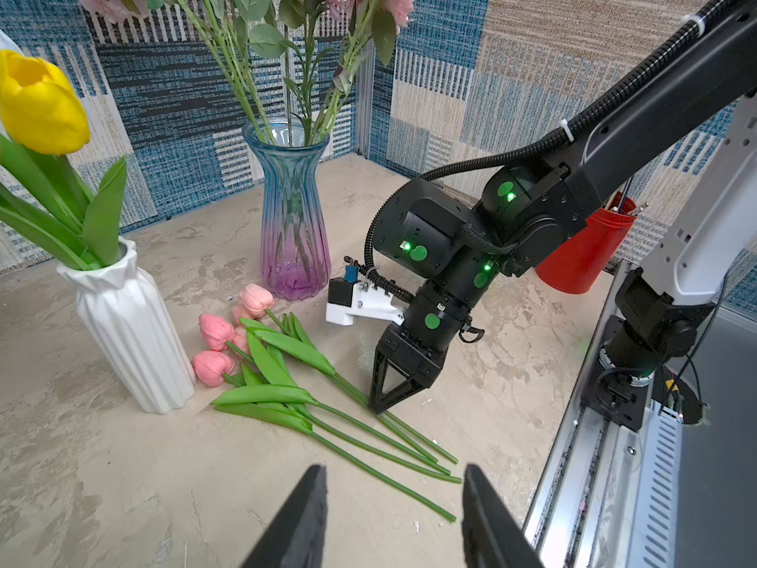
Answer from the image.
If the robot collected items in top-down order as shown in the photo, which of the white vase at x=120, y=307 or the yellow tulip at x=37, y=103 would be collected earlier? the yellow tulip
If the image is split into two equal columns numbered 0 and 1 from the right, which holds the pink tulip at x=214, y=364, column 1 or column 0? column 1
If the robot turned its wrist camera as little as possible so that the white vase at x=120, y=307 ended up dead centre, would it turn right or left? left
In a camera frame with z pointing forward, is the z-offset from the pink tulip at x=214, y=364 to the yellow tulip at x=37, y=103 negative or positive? negative
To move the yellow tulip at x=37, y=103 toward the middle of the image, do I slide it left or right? right
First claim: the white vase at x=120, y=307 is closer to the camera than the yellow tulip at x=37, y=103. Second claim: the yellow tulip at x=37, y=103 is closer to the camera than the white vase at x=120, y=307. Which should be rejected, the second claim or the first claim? the first claim
